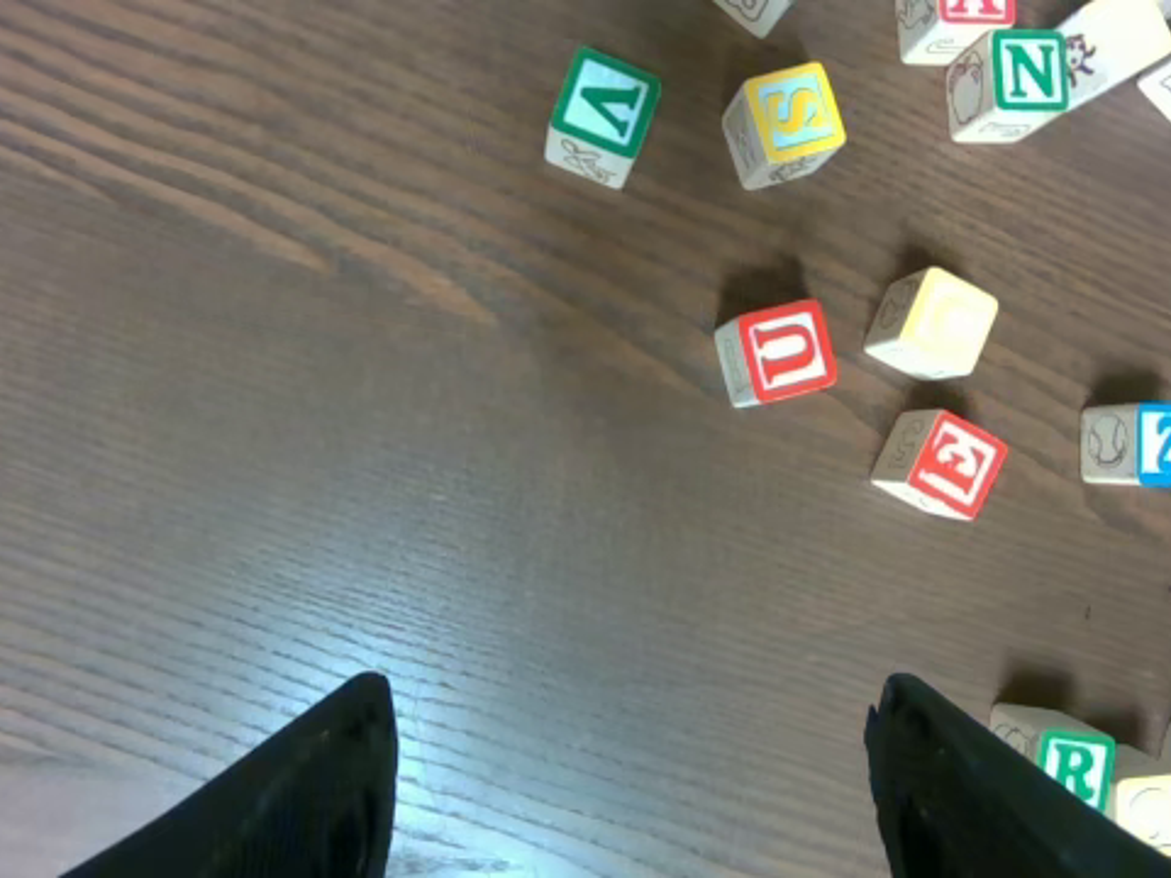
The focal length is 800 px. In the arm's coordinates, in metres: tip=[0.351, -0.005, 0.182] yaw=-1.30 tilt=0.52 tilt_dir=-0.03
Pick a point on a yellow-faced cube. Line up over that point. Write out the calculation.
Yellow-faced cube: at (933, 320)
Where the gripper would land: (533, 556)
Offset right in the picture ≈ 0.135 m
Offset up in the picture ≈ 0.084 m
Picture right, in the arm's axes = (cos(yaw), sin(yaw)) = (cos(-1.30), sin(-1.30)) = (0.267, -0.964)
Picture up, in the arm's axes = (-sin(yaw), cos(yaw)) = (0.964, 0.267)
Move = offset right * picture right + offset up * picture up = 0.135 * (0.267, -0.964) + 0.084 * (0.964, 0.267) = (0.117, -0.108) m
New position = tip + move = (0.351, -0.005) + (0.117, -0.108) = (0.468, -0.113) m
Length of the move = sqrt(0.117^2 + (-0.108)^2) = 0.159 m
Already lined up (within 0.02 m)? 0.159 >= 0.02, so no
